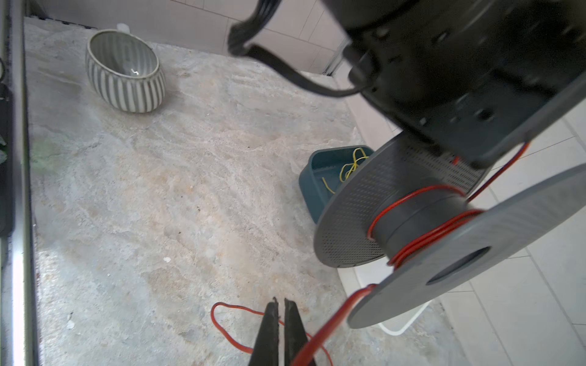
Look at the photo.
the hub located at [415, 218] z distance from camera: 6.5 in.
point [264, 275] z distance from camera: 13.8 in.
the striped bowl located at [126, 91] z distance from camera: 11.8 in.
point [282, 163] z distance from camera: 18.0 in.
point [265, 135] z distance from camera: 18.3 in.
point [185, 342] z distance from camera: 10.7 in.
